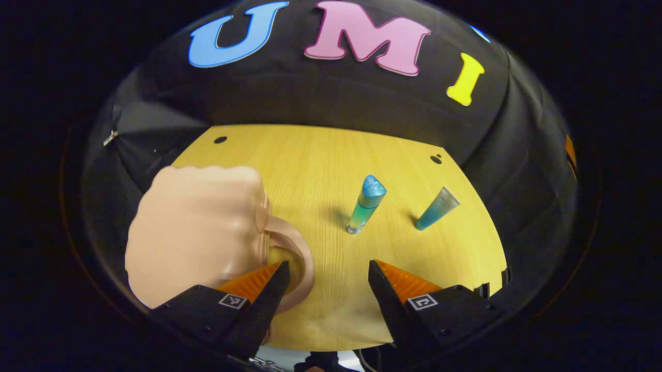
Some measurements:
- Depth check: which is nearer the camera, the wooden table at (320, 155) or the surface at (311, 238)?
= surface at (311, 238)
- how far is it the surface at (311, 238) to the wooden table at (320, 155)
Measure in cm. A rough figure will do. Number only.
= 30
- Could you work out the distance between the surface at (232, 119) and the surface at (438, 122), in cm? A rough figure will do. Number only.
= 85
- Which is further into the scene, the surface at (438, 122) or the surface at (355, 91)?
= surface at (438, 122)
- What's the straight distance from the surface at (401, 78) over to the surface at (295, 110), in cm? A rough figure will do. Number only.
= 40
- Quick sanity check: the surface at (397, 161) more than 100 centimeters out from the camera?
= no
